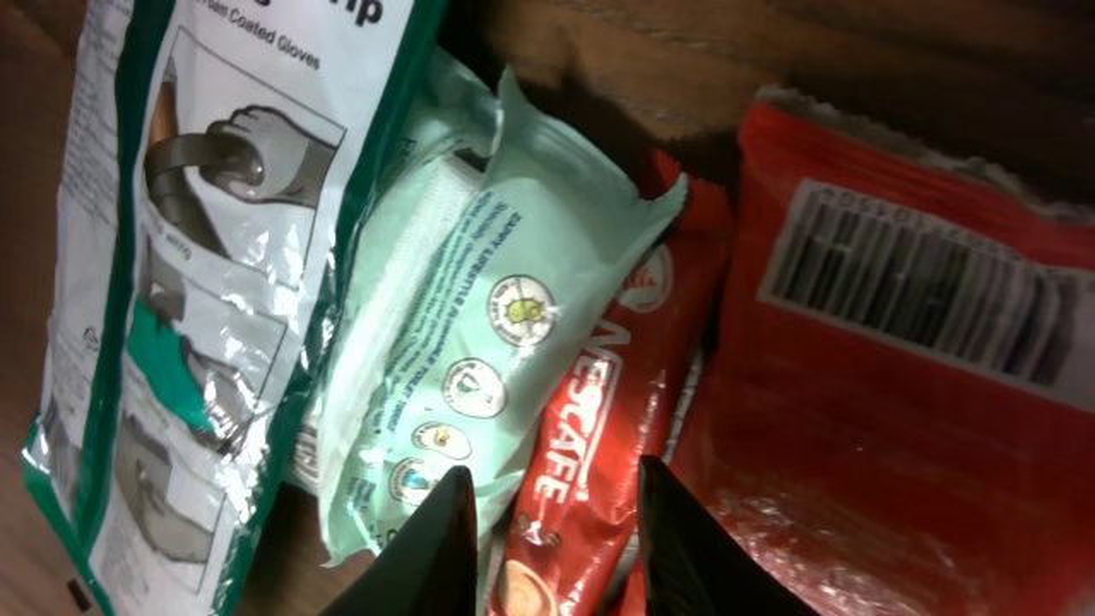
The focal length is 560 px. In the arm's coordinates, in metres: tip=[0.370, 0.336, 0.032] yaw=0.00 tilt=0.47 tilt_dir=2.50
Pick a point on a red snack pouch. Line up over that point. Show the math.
Red snack pouch: at (609, 408)
Spot straight below the gripper: (583, 458)
Offset right in the image ≈ 0.006 m
Offset up in the image ≈ 0.012 m
Image right, in the arm's axes = (cos(yaw), sin(yaw)) = (cos(0.00), sin(0.00)) = (1.000, 0.000)
Image up, in the arm's axes = (-sin(yaw), cos(yaw)) = (0.000, 1.000)
Move = offset right · image right + offset up · image up = 0.006 · (1.000, 0.000) + 0.012 · (0.000, 1.000) = (0.006, 0.012) m
New position = tip + move = (0.370, 0.336) + (0.006, 0.012) = (0.376, 0.348) m
Distance to move = √(0.006² + 0.012²) = 0.013 m
Already lined up (within 0.02 m)? 0.013 < 0.02, so yes
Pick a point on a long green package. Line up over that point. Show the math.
Long green package: at (245, 94)
Spot straight below the gripper: (583, 458)
Offset right in the image ≈ -0.068 m
Offset up in the image ≈ 0.075 m
Image right, in the arm's axes = (cos(yaw), sin(yaw)) = (cos(0.00), sin(0.00)) = (1.000, 0.000)
Image up, in the arm's axes = (-sin(yaw), cos(yaw)) = (0.000, 1.000)
Move = offset right · image right + offset up · image up = -0.068 · (1.000, 0.000) + 0.075 · (0.000, 1.000) = (-0.068, 0.075) m
New position = tip + move = (0.370, 0.336) + (-0.068, 0.075) = (0.302, 0.411) m
Distance to move = √((-0.068)² + 0.075²) = 0.101 m
Already lined up (within 0.02 m)? 0.101 ≥ 0.02, so no
